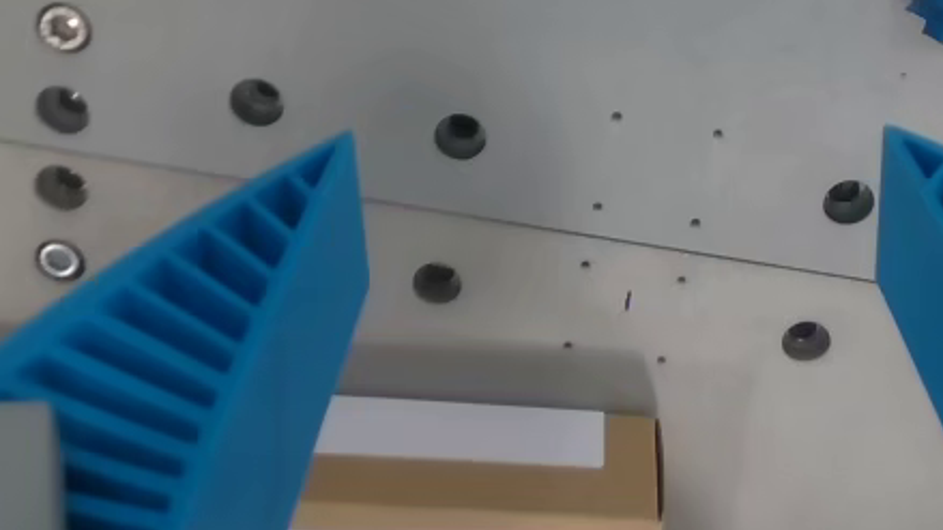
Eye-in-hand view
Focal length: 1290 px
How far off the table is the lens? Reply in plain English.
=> The camera is 41.3 cm above the table.
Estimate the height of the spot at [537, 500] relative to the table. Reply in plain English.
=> The spot at [537, 500] is 5.7 cm above the table.
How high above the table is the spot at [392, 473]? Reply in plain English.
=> Relative to the table, the height of the spot at [392, 473] is 4.8 cm.
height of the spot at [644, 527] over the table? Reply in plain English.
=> The spot at [644, 527] is 6.4 cm above the table.
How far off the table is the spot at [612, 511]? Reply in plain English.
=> Measured up from the table, the spot at [612, 511] is at 6.0 cm.
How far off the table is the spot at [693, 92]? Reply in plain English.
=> Relative to the table, the height of the spot at [693, 92] is 0.0 cm.
